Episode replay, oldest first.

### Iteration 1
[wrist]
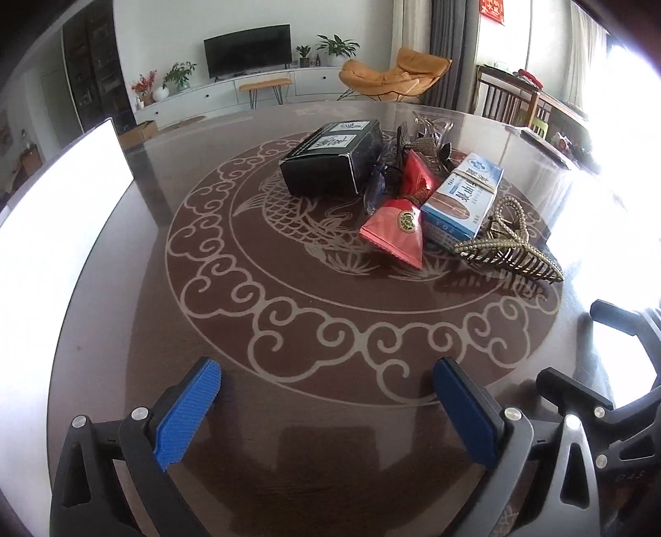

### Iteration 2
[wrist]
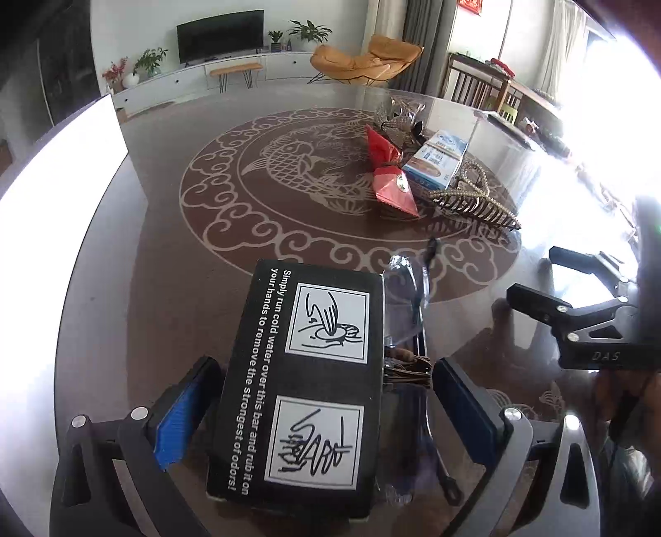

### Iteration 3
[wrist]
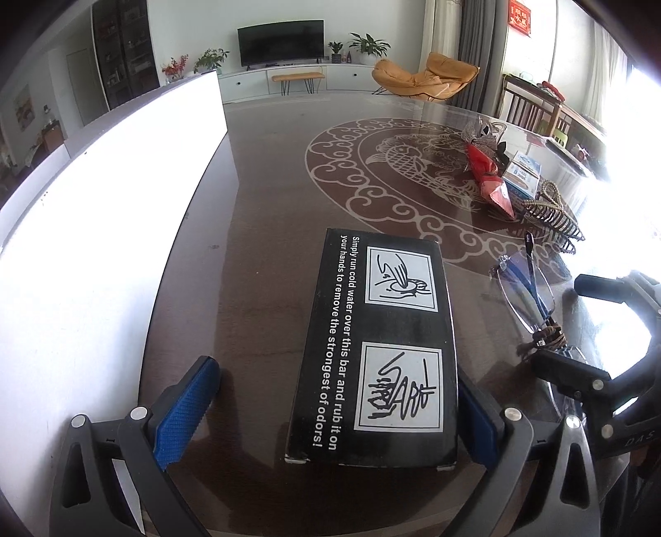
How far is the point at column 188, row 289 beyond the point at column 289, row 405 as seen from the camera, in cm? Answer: 3.7cm
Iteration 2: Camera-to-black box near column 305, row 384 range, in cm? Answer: 8.3cm
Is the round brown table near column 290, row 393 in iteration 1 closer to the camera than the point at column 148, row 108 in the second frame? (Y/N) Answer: Y
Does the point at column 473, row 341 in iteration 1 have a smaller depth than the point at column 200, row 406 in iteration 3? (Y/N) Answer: N
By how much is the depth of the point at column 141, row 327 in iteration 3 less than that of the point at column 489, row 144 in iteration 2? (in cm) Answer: 21.7cm
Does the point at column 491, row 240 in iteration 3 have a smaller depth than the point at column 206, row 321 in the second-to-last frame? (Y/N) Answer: N
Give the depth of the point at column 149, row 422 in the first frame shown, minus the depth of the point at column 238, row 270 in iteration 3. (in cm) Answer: -9.0cm
